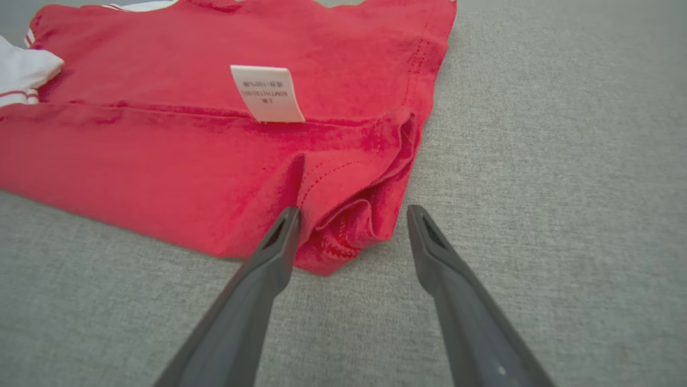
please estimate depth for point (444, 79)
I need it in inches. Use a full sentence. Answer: Point (444, 79) is at a depth of 7 inches.
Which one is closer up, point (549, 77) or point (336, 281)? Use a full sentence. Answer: The nearer to the camera, of point (549, 77) and point (336, 281), is point (336, 281).
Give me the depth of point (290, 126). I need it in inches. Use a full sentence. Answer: The depth at point (290, 126) is 6 inches.
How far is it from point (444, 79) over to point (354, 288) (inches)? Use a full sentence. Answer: The Euclidean distance from point (444, 79) to point (354, 288) measures 6 inches.
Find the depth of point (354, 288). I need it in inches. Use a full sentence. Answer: From the lens, point (354, 288) is about 4 inches away.
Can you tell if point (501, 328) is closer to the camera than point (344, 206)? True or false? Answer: True
